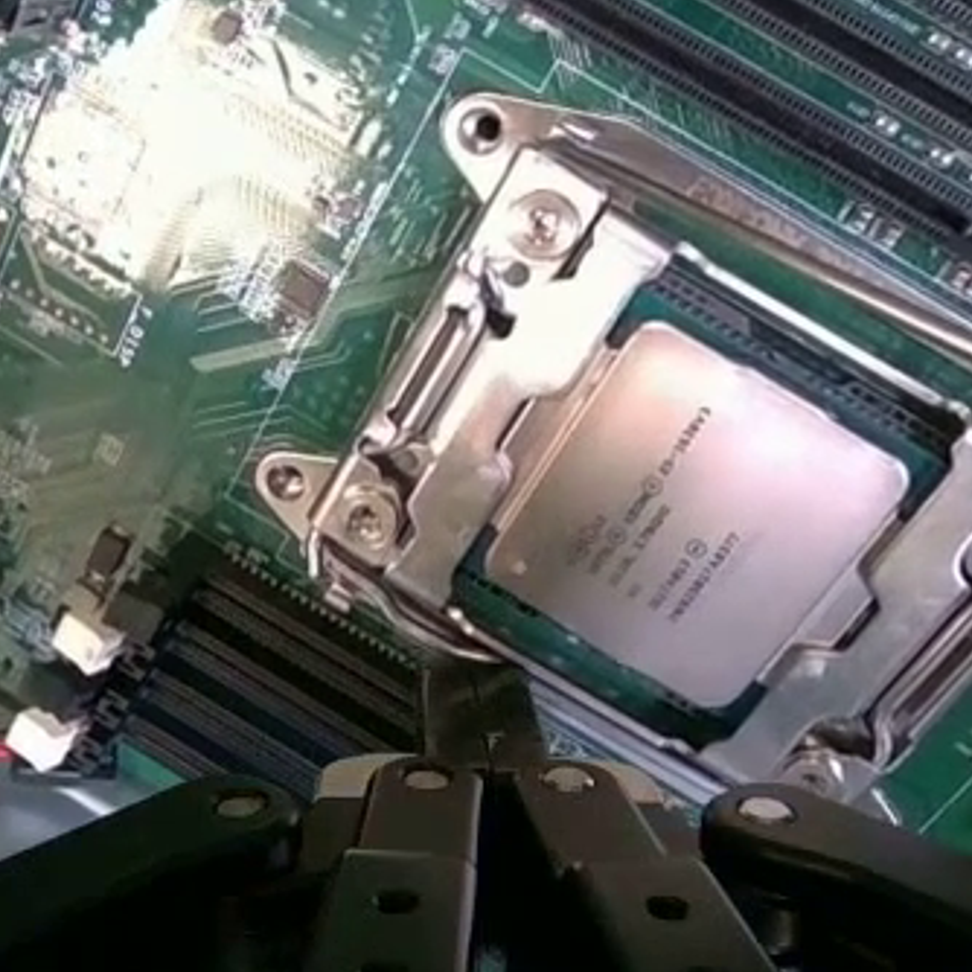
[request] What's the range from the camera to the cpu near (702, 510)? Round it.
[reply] 0.14 meters
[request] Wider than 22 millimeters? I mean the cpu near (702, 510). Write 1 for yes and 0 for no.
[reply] 1
